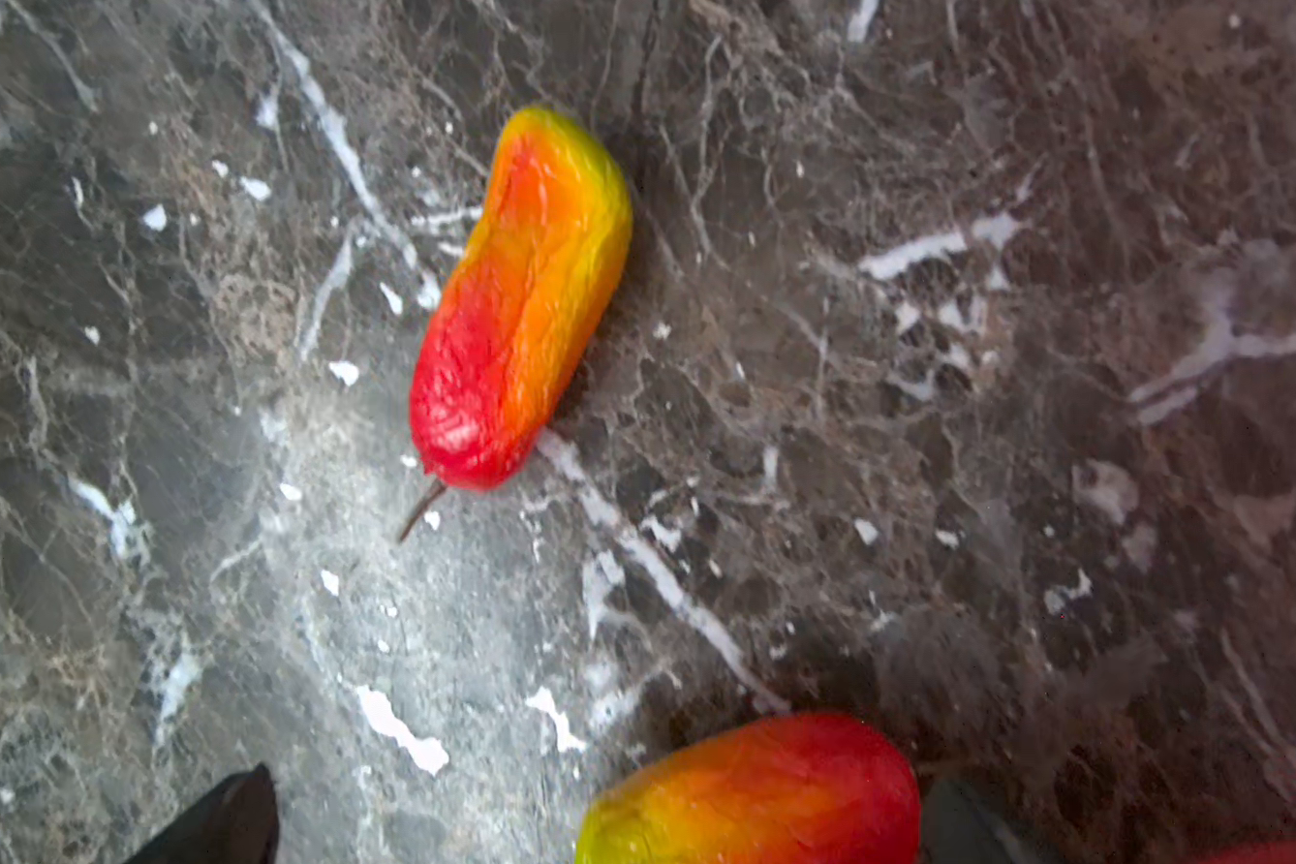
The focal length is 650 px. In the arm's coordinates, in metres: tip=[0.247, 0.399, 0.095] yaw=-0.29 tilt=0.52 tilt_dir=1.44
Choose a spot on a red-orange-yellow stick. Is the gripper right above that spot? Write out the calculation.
Red-orange-yellow stick: pixel (748, 826)
Spot straight below the gripper: (621, 646)
Error right in the image ≈ 0.028 m
Error up in the image ≈ -0.028 m
Image right, in the arm's axes = (cos(yaw), sin(yaw)) = (cos(-0.29), sin(-0.29)) = (0.958, -0.286)
Image up, in the arm's axes = (-sin(yaw), cos(yaw)) = (0.286, 0.958)
Move = error right × image right + error up × image up = 0.028 × (0.958, -0.286) + (-0.028) × (0.286, 0.958) = (0.019, -0.035) m
Target = tip + move = (0.247, 0.399) + (0.019, -0.035) = (0.266, 0.364) m
Length of the move = √(0.019² + (-0.035)²) = 0.040 m
Lined up (within 0.02 m)? 0.040 ≥ 0.02, so no
